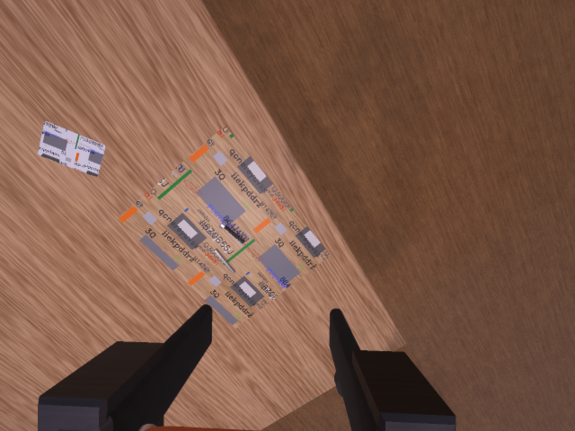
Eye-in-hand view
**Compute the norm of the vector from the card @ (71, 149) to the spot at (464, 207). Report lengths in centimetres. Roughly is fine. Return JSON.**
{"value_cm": 161}

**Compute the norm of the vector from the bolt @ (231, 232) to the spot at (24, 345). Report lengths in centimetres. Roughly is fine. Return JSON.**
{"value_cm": 45}

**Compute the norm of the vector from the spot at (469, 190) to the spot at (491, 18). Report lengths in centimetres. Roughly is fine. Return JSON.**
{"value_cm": 82}

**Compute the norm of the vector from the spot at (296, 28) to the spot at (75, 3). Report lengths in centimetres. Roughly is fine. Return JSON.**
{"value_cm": 90}

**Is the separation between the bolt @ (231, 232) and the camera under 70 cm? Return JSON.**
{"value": true}

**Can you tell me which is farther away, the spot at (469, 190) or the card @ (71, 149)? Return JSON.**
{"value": "spot at (469, 190)"}

